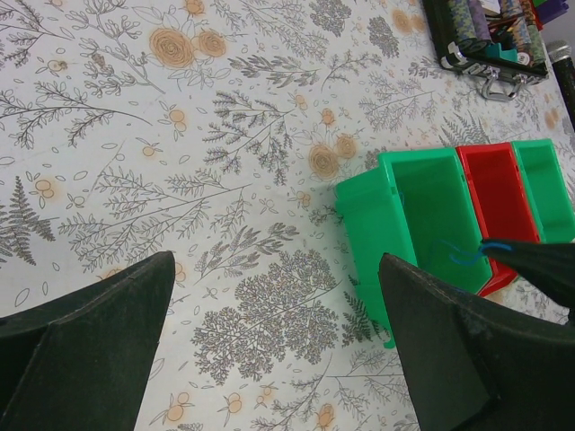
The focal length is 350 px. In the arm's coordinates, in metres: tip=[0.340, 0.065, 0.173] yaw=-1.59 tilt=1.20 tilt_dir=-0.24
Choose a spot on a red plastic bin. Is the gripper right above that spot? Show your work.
Red plastic bin: pixel (501, 206)
Going straight down, the gripper lands at: (181, 284)
Offset right in the picture: about 0.384 m
Offset up in the picture: about 0.111 m
Picture right, in the arm's axes = (cos(yaw), sin(yaw)) = (cos(-1.59), sin(-1.59)) = (-0.019, -1.000)
Picture up, in the arm's axes = (-sin(yaw), cos(yaw)) = (1.000, -0.019)
Move = offset right * picture right + offset up * picture up = 0.384 * (-0.019, -1.000) + 0.111 * (1.000, -0.019) = (0.104, -0.386) m
Goal = tip + move = (0.340, 0.065) + (0.104, -0.386) = (0.444, -0.321) m
Distance to move = sqrt(0.104^2 + (-0.386)^2) = 0.400 m
Lined up (within 0.02 m)? 0.400 >= 0.02, so no
